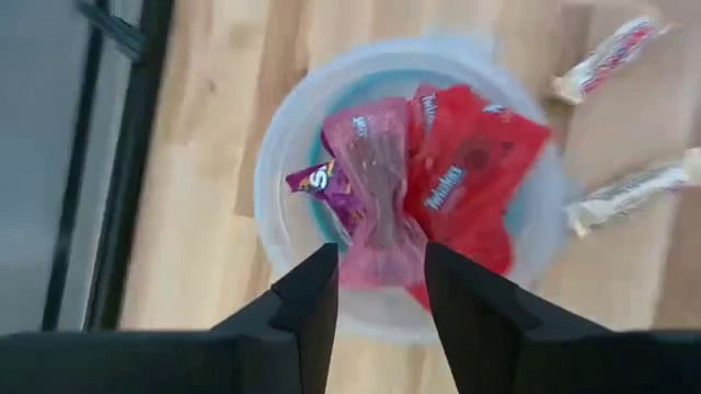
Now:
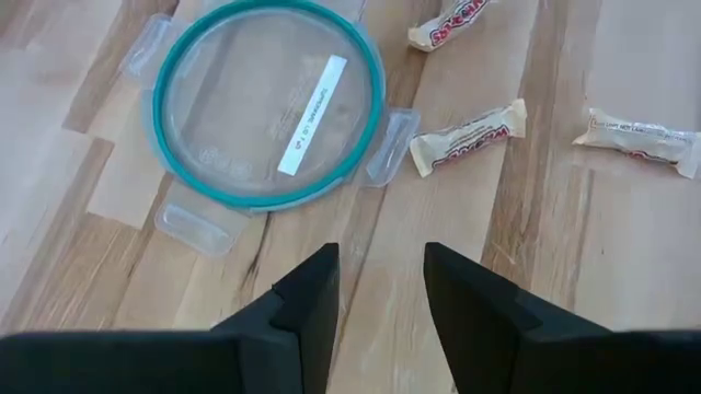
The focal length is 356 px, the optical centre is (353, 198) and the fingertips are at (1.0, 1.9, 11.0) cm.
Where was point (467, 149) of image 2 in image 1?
[634, 210]
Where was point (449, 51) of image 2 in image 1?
[600, 97]
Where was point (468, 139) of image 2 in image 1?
[635, 200]
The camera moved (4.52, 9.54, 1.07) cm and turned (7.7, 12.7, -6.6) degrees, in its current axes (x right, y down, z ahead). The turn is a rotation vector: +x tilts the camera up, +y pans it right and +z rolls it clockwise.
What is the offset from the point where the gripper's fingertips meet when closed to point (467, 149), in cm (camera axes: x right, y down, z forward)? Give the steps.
Same point in image 1: (634, 210)
Lens distortion: small
Without the rotation = (634, 210) rotated by (-7.7, -12.7, 6.6) degrees = (522, 278)
Disparity in y = 278 − 149 = 129 px
Pixels from centre = 278 − 198 = 80 px
Depth = (focal length × move down − pixels from centre × move ahead) ÷ disparity = (356 × 9.54 − 80 × 1.07) ÷ 129 = (3396.24 − 85.6) ÷ 129 = 3310.64 ÷ 129 = 25.7 cm
Right of the camera = (x − centre x) × depth ÷ focal length = (467 − 353) × 25.7 ÷ 356 = 8.2 cm
Down from the camera = (y − centre y) × depth ÷ focal length = (149 − 198) × 25.7 ÷ 356 = -3.5 cm
From the fingertips = (right, down, depth) − fingertips = (8.2, -3.5, 25.7) − (1.0, 1.9, 11.0) = (7.2, -5.4, 14.7) cm
Between the fingers? no
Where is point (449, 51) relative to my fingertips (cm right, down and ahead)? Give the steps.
Same point in image 1: (600, 97)
Lens distortion: small
Without the rotation = (600, 97) rotated by (-7.7, -12.7, 6.6) degrees = (499, 176)
Disparity in y = 176 − 51 = 125 px
Pixels from centre = 176 − 198 = -22 px
Depth = (focal length × move down − pixels from centre × move ahead) ÷ disparity = (356 × 9.54 − (-22) × 1.07) ÷ 125 = (3396.24 − (-23.54)) ÷ 125 = 3419.78 ÷ 125 = 27.4 cm
Right of the camera = (x − centre x) × depth ÷ focal length = (449 − 353) × 27.4 ÷ 356 = 7.4 cm
Down from the camera = (y − centre y) × depth ÷ focal length = (51 − 198) × 27.4 ÷ 356 = -11.3 cm
From the fingertips = (right, down, depth) − fingertips = (7.4, -11.3, 27.4) − (1.0, 1.9, 11.0) = (6.4, -13.2, 16.4) cm
Between the fingers? no
